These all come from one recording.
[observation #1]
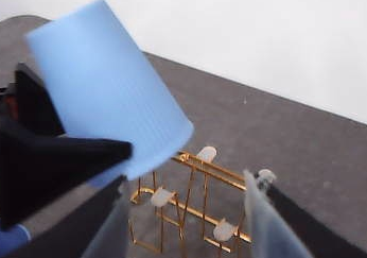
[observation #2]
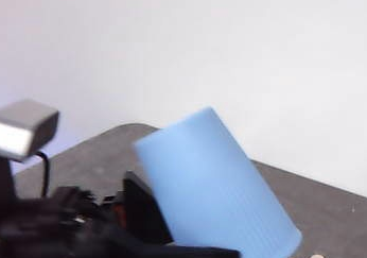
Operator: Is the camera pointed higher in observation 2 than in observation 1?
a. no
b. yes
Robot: b
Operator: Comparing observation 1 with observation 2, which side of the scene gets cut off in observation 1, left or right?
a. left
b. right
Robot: a
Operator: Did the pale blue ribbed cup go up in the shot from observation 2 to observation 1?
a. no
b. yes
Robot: b
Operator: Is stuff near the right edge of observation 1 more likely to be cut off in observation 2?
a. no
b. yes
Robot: b
